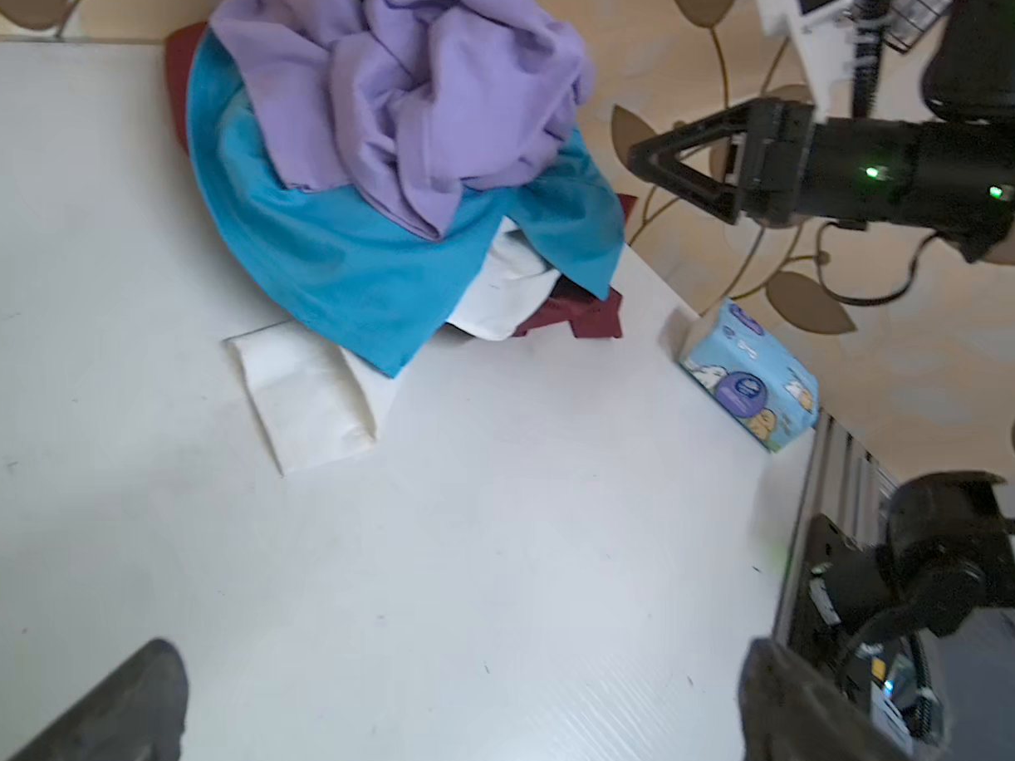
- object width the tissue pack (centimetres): 9.0
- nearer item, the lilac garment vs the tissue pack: lilac garment
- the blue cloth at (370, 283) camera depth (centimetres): 37.8
